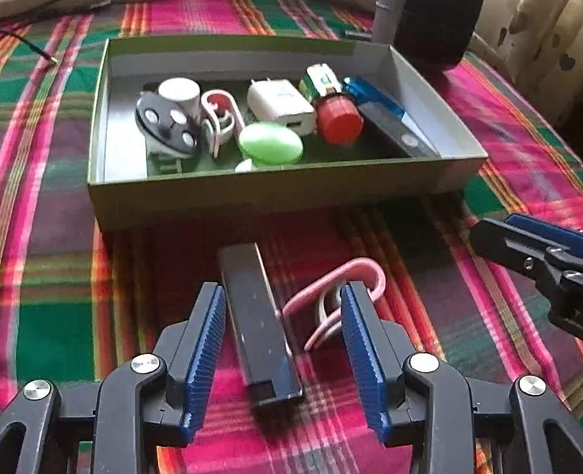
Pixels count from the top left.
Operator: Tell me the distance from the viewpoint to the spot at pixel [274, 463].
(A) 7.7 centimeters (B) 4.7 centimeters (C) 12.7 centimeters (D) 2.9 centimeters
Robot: C
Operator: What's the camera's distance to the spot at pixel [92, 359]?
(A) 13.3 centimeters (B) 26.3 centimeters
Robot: A
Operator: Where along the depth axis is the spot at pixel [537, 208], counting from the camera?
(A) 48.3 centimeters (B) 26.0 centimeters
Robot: B
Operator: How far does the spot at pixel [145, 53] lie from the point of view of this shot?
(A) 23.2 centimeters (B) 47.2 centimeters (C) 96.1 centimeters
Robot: A
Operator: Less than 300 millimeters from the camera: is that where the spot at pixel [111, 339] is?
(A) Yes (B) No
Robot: A
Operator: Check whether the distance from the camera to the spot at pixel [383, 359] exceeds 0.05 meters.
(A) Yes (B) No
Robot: A
